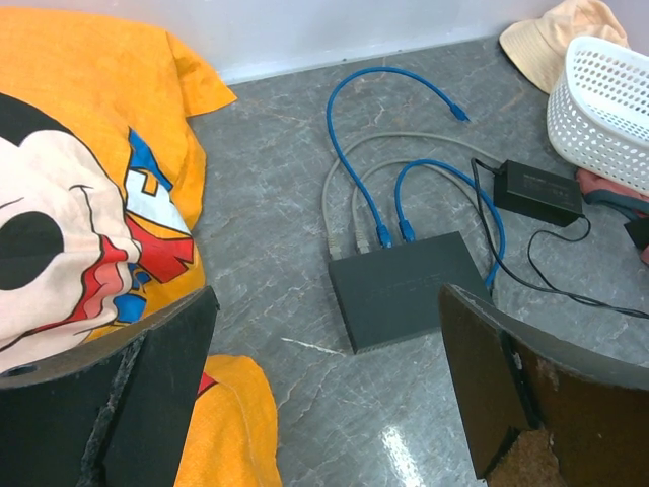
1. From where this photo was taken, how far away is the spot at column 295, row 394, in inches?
around 15.2 in
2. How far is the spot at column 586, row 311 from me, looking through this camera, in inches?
around 19.0 in
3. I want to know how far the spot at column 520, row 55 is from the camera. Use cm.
around 69.1 cm
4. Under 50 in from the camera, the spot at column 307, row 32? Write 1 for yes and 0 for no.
1
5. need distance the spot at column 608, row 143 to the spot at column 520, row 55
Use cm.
around 26.3 cm
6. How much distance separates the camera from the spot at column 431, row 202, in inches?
around 20.7 in
